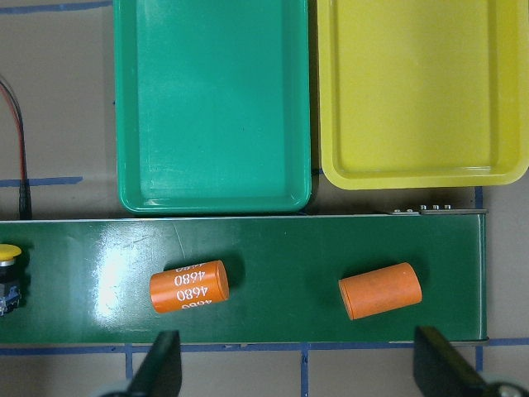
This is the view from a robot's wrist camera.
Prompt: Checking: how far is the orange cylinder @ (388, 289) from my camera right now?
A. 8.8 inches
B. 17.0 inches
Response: B.

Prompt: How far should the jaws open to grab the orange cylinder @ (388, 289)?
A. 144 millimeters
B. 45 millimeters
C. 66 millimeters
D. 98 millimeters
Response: B.

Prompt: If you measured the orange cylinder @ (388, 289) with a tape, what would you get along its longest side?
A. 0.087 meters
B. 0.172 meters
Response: A.

